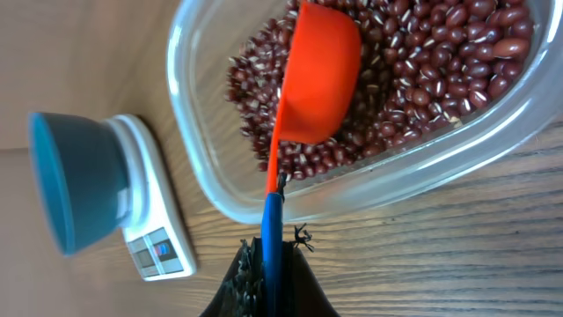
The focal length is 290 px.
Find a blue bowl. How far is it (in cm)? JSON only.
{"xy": [76, 155], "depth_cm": 27.9}
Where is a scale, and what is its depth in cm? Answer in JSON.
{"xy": [155, 236], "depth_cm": 34.5}
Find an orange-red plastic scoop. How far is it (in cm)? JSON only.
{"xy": [323, 62], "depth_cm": 11.6}
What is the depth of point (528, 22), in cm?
9.0
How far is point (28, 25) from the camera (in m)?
0.456
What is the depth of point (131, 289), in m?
0.509
